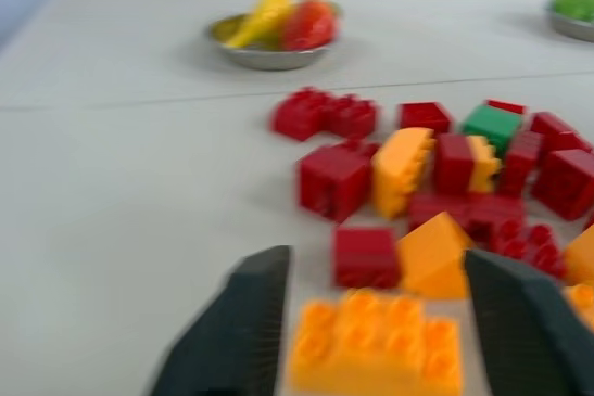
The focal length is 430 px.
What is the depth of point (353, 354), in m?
0.154
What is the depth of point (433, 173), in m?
0.268
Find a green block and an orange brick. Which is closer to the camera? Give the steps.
Green block: at (491, 124), depth ≈ 28.6 cm
Orange brick: at (375, 349), depth ≈ 15.6 cm
Compare the depths: 15.6 < 28.6
Answer: orange brick
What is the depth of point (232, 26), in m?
0.436
